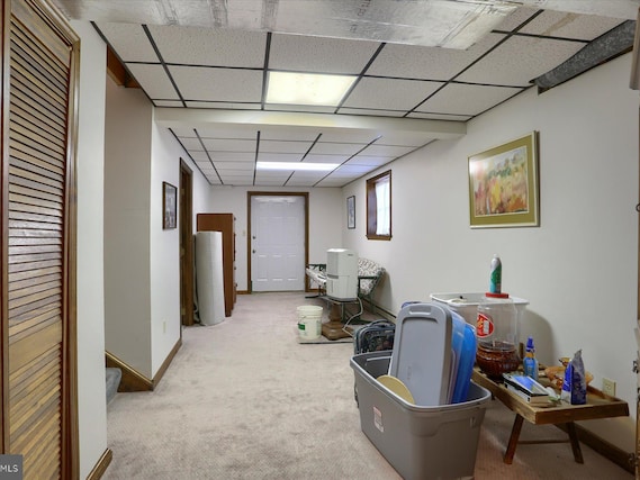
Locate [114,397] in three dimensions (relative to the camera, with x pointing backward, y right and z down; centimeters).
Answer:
(-260, -152, 116)

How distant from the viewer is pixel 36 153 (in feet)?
4.01

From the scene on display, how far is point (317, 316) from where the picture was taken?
4.23 meters

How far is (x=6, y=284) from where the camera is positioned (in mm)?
1042

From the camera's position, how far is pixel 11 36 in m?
1.06

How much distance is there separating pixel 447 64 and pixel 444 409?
1893 mm

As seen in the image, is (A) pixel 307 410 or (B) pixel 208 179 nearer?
(A) pixel 307 410

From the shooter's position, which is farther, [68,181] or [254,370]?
[254,370]

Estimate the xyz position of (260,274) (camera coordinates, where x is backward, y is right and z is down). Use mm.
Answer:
(-7577, -1269, 736)

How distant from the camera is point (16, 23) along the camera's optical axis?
109cm

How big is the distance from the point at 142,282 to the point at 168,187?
963 mm

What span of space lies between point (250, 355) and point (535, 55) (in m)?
3.34

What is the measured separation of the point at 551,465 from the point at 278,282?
6105 mm

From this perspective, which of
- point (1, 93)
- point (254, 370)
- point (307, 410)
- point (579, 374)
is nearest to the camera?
point (1, 93)

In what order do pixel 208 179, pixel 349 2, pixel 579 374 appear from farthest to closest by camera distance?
1. pixel 208 179
2. pixel 579 374
3. pixel 349 2

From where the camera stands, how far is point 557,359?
238cm

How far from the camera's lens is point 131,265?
2.70 metres

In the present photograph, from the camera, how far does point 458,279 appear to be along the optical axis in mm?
3474

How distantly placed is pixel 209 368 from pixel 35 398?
7.08 ft

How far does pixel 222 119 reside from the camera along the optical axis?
9.69ft

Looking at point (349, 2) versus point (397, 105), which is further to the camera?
point (397, 105)

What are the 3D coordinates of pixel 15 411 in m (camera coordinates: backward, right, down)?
(-1.12, -0.98, 0.55)

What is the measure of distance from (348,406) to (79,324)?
6.02 ft
